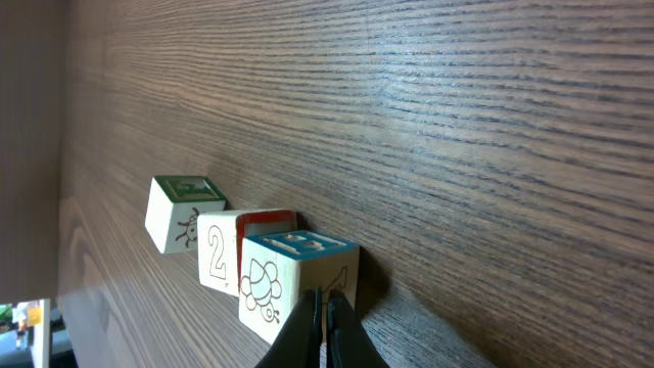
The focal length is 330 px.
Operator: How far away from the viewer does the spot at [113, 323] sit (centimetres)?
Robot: 33.9 cm or so.
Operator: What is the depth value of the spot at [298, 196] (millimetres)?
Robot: Depth: 138 mm.
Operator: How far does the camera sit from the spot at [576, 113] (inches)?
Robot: 2.9 in or so.
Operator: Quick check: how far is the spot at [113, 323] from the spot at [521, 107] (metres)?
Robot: approx 0.404 m
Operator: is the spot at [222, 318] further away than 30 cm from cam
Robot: No.
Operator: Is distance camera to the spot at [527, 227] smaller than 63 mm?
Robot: No.
